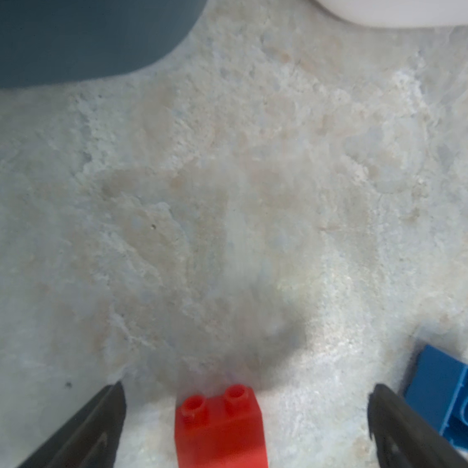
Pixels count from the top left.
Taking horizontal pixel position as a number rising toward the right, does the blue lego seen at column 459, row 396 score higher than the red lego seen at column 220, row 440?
yes
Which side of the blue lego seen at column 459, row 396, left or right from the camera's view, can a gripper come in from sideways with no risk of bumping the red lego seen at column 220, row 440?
right
